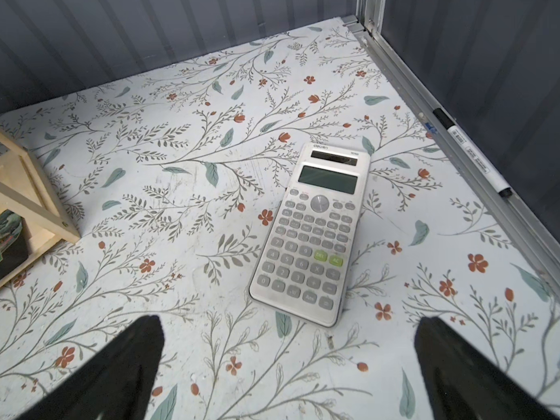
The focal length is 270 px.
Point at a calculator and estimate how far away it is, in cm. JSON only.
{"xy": [299, 278], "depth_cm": 24.1}
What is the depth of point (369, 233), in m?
0.27
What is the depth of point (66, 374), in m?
0.23
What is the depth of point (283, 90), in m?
0.41
